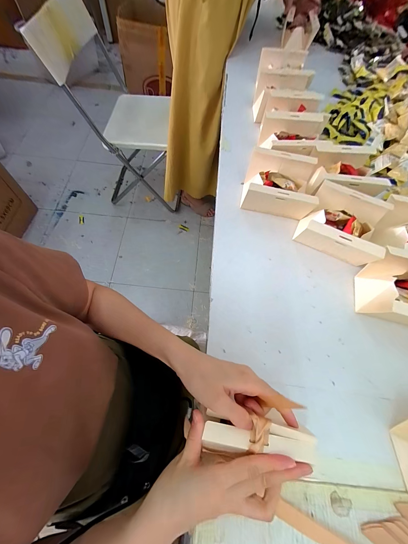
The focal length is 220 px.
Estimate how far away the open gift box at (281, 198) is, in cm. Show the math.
Opposite edges: (243, 186), (318, 201)
Real span: about 15.8 cm
Span in pixels = sqrt((318 - 243)^2 + (201 - 186)^2) = 76 px
Depth = focal length * real span / span in pixels = 220 * 15.8 / 76 = 45.7 cm
